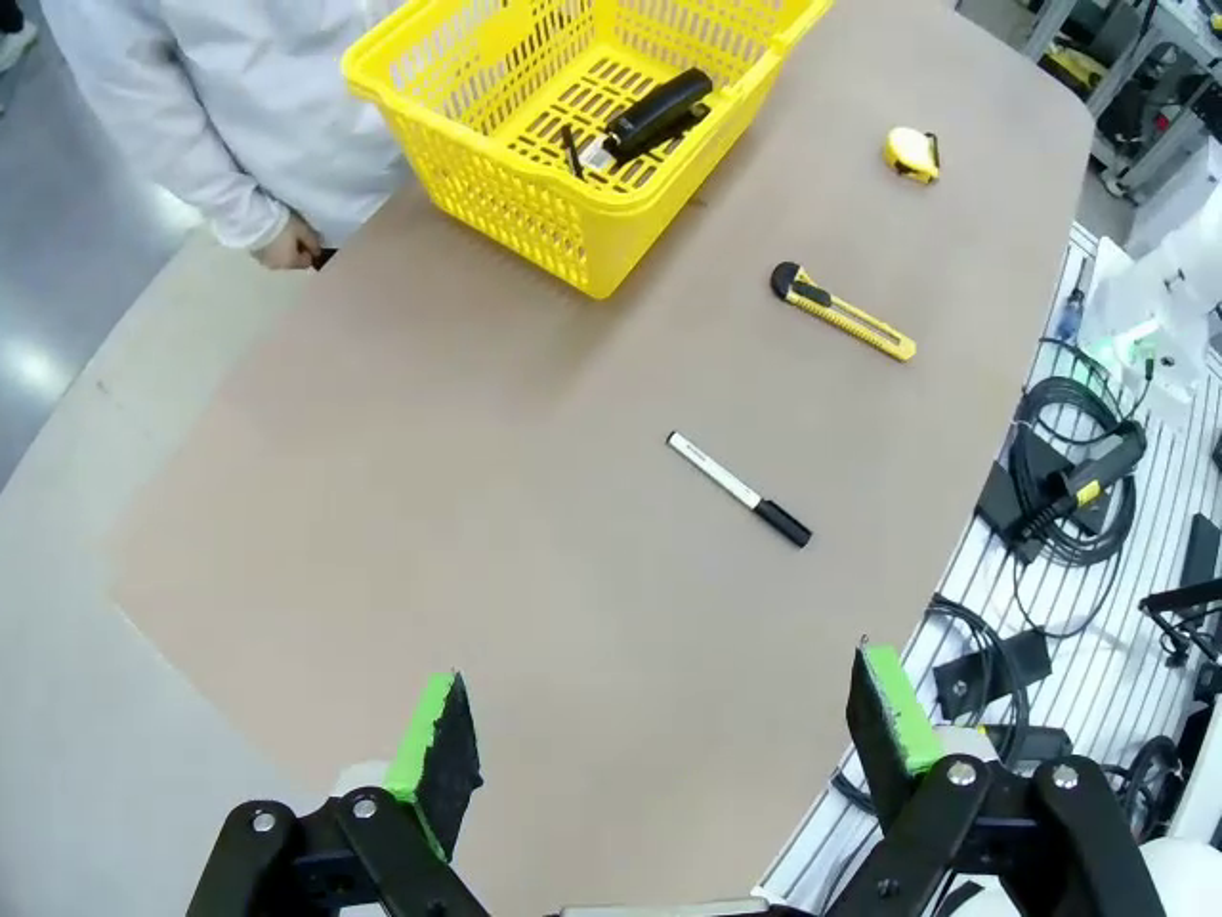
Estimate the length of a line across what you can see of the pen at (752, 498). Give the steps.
Physical size ≈ 13.6 cm
Edges: (671, 434), (807, 541)
Apparent size = √((807 - 671)² + (541 - 434)²) = 173 px
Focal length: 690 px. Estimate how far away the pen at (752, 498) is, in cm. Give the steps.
Depth = focal length × physical size / apparent size = 690 × 13.6 / 173 = 54.2 cm
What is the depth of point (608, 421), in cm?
54.7
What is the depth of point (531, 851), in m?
0.46
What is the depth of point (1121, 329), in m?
0.73
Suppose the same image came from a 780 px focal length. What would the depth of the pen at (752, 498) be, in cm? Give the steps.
Depth = focal length × physical size / apparent size = 780 × 13.6 / 173 = 61.3 cm
